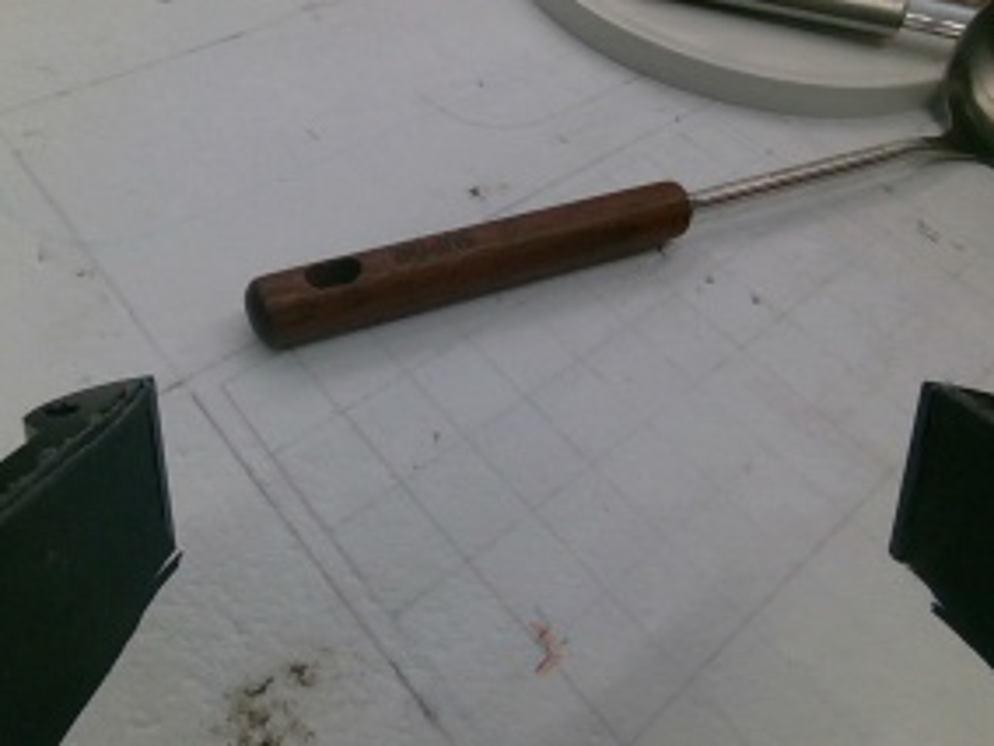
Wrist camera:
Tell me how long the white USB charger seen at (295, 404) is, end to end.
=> I don't see the white USB charger anywhere in the frame.
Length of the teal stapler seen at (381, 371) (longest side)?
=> I don't see a teal stapler.
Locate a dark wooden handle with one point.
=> (467, 264)
